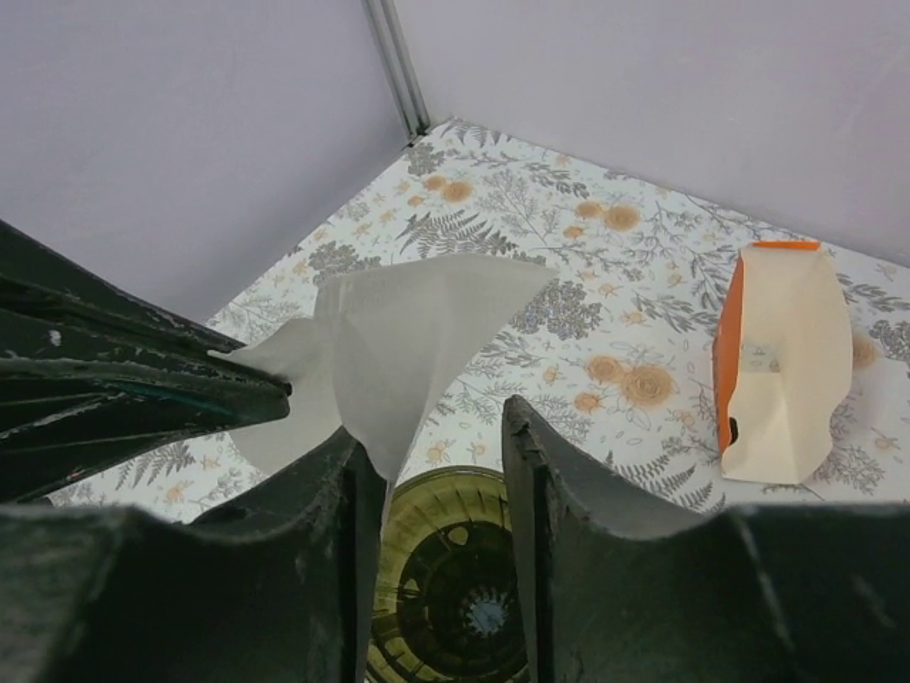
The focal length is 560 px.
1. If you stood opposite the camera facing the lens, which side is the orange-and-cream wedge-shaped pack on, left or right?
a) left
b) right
a
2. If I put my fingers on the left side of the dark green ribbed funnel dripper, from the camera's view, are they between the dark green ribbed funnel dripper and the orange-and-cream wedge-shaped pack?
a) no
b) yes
a
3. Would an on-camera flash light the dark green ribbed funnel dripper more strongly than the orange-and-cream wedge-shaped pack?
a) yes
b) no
a
